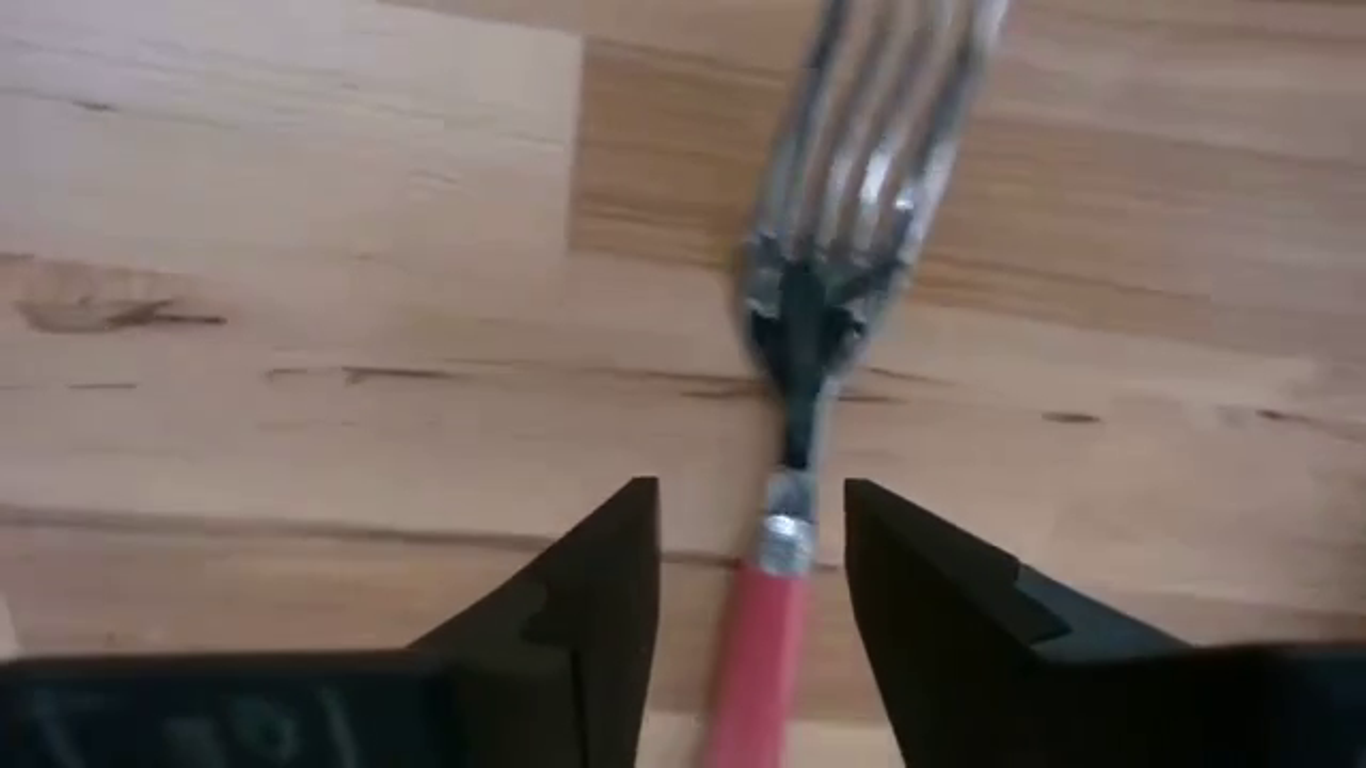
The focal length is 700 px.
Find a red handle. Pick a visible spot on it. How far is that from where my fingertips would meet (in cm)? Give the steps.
Where the fingertips would meet: at (763, 502), depth ≈ 10.9 cm
Red handle: at (756, 685), depth ≈ 14.5 cm
Forward = object depth - fingertip depth = 14.5 - 10.9 = 3.6 cm
Right of the fingertips ≈ 0.2 cm
Down from the fingertips ≈ 4.5 cm
Distance = √(forward² + right² + down²) = √(3.6² + 0.2² + 4.5²) = 5.8 cm
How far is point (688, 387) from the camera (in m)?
0.12
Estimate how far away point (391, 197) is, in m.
0.11
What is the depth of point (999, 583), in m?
0.07
